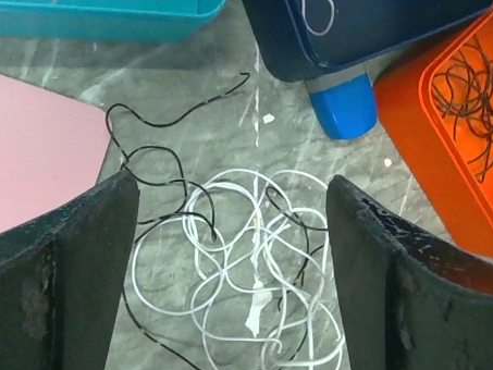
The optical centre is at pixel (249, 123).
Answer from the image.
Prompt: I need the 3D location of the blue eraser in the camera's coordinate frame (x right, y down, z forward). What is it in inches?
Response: (2.7, -0.6, 13.3)

